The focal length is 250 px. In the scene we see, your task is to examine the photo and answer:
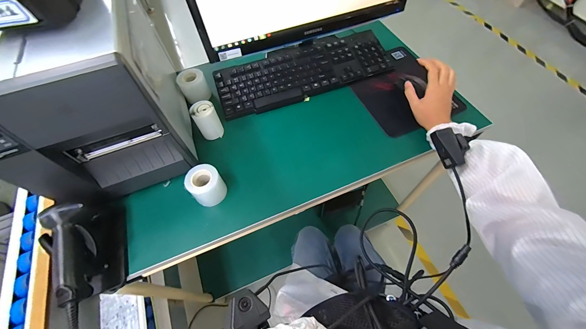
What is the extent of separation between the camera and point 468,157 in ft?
1.410

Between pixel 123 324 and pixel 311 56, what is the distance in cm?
87.7

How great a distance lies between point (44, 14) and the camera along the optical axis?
319 millimetres

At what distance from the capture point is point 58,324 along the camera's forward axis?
0.360 meters

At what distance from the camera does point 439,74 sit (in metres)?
0.493

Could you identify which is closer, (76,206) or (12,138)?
(12,138)

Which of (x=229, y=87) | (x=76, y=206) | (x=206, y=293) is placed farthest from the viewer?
(x=206, y=293)

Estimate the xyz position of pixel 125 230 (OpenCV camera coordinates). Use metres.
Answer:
(-0.311, 0.122, 0.463)

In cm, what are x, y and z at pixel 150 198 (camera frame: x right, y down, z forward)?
(-29.2, 6.9, 50.9)

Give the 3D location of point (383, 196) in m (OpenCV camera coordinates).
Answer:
(0.376, 0.132, 1.030)

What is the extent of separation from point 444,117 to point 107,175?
642 mm

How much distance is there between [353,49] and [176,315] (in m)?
0.848

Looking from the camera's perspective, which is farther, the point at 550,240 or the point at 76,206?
the point at 76,206

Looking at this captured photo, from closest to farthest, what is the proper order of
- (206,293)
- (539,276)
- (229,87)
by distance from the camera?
1. (539,276)
2. (229,87)
3. (206,293)

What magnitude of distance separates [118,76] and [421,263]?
4.004 feet

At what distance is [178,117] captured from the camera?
50.4 cm

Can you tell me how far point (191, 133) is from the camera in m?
0.556

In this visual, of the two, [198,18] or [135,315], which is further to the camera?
[135,315]

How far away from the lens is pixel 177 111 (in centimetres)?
51.5

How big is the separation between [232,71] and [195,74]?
88 mm

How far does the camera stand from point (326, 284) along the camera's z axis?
565 mm

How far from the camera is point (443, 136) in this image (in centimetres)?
43.5

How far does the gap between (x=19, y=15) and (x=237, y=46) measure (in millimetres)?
348
